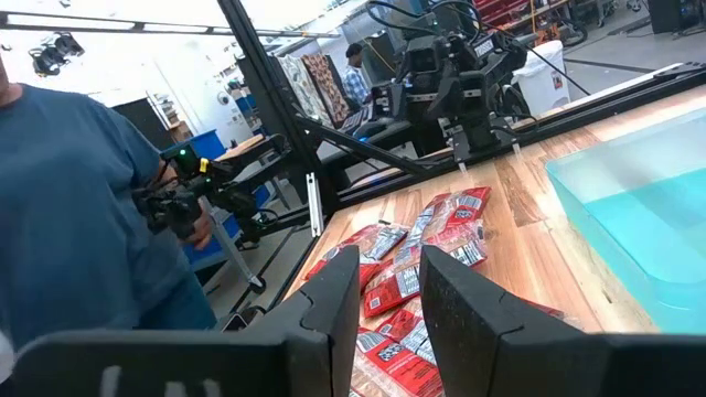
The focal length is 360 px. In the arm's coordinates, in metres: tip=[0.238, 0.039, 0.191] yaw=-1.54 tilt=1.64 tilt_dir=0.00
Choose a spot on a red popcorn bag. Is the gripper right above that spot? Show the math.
Red popcorn bag: at (403, 374)
Spot straight below the gripper: below the picture
Error right in the picture ≈ -0.045 m
Error up in the picture ≈ 0.137 m
Picture right, in the arm's axes = (cos(yaw), sin(yaw)) = (cos(-1.54), sin(-1.54)) = (0.031, -1.000)
Picture up, in the arm's axes = (-sin(yaw), cos(yaw)) = (1.000, 0.031)
Move = error right · picture right + error up · picture up = -0.045 · (0.031, -1.000) + 0.137 · (1.000, 0.031) = (0.136, 0.049) m
New position = tip + move = (0.238, 0.039) + (0.136, 0.049) = (0.374, 0.088) m
Distance to move = √(0.136² + 0.049²) = 0.145 m
Lined up (within 0.02 m)? 0.145 ≥ 0.02, so no
